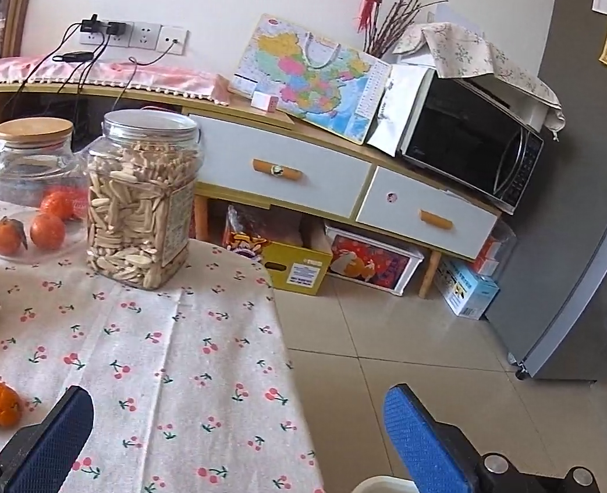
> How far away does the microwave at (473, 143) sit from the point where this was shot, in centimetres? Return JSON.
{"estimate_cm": 86.5}
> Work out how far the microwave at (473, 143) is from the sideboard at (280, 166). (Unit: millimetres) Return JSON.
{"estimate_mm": 522}
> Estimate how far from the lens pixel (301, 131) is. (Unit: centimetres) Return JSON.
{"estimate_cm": 85.5}
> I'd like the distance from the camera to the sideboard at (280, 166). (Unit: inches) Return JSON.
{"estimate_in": 33.9}
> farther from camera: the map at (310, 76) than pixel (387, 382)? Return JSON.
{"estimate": true}
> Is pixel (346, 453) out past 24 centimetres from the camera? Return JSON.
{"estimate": true}
